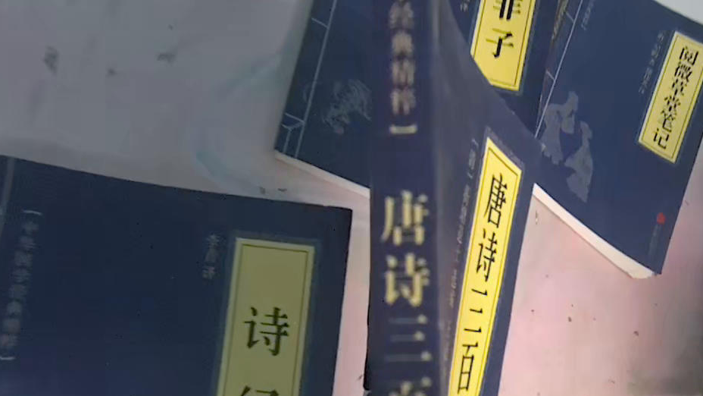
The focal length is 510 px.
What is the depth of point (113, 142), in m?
0.202
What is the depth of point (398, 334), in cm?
5.9
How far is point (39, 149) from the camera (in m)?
0.190
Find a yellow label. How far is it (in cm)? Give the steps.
Location: (266, 321)
Edges: (219, 369), (300, 378)
Size in the image = sqrt((300 - 219)^2 + (378 - 369)^2) = 81 px
Physical size: about 2.9 cm
Depth = focal length * physical size / size in the image = 510 * 2.9 / 81 = 18.3 cm
